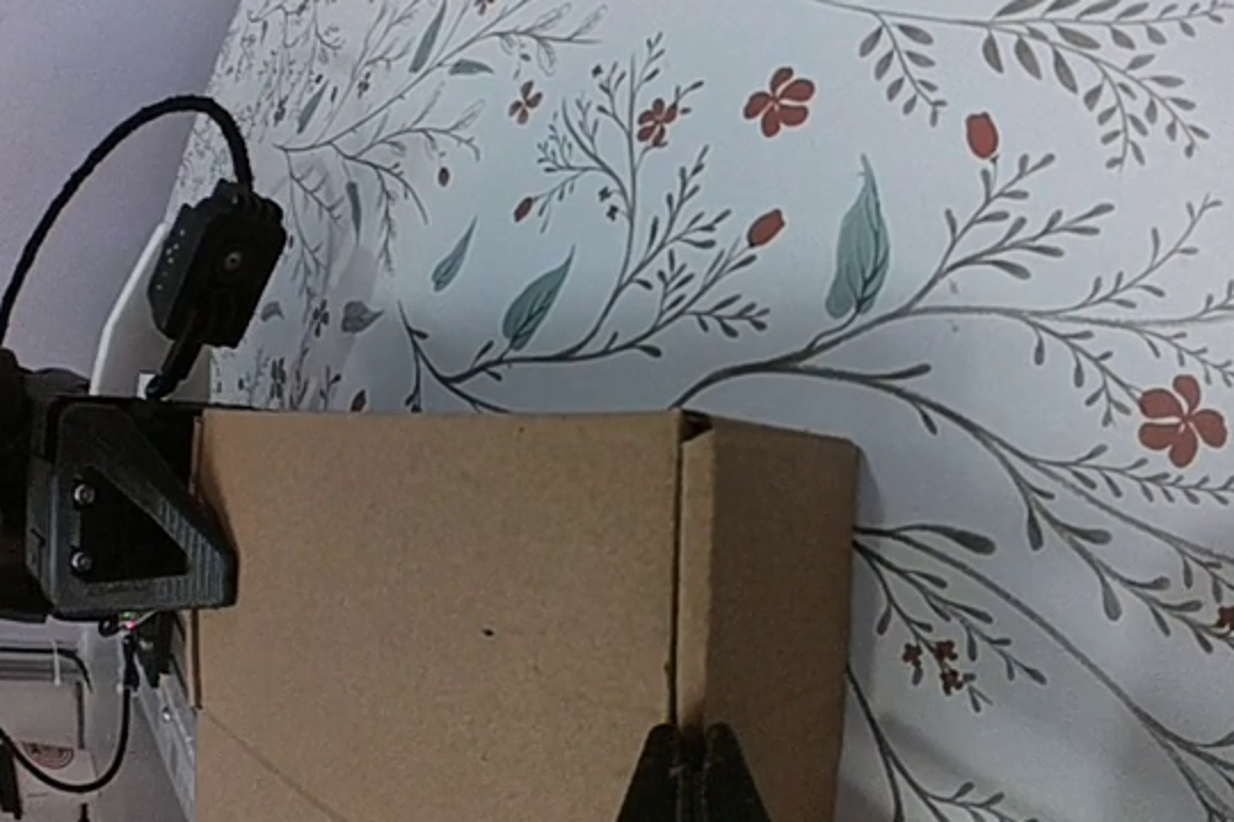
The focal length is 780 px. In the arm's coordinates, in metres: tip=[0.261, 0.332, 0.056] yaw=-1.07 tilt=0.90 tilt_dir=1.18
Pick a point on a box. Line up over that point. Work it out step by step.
Box: pixel (487, 597)
Spot straight below the gripper: (795, 714)
Gap right in the picture ≈ -0.035 m
Gap up in the picture ≈ 0.020 m
Picture right, in the arm's axes = (cos(yaw), sin(yaw)) = (cos(-1.07), sin(-1.07)) = (0.480, -0.877)
Picture up, in the arm's axes = (-sin(yaw), cos(yaw)) = (0.877, 0.480)
Move = gap right · picture right + gap up · picture up = -0.035 · (0.480, -0.877) + 0.020 · (0.877, 0.480) = (0.001, 0.040) m
New position = tip + move = (0.261, 0.332) + (0.001, 0.040) = (0.262, 0.372) m
Length of the move = √(0.001² + 0.040²) = 0.040 m
Already lined up (within 0.02 m)? 0.040 ≥ 0.02, so no
